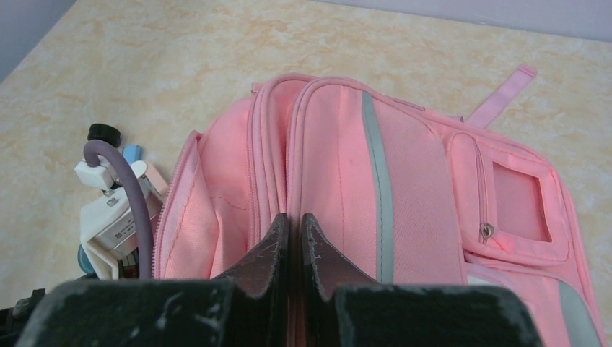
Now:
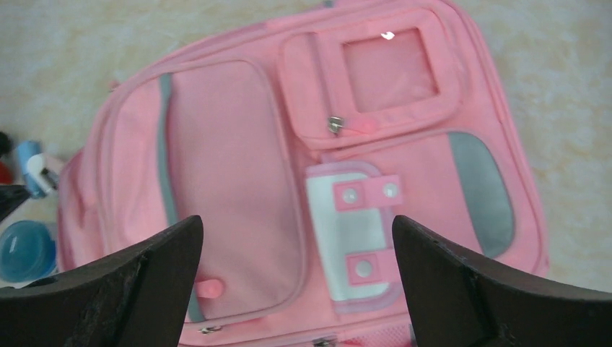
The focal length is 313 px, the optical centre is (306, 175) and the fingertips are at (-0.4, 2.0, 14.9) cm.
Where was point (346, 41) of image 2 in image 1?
[494, 161]
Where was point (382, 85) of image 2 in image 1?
[508, 213]
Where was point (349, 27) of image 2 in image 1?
[497, 151]
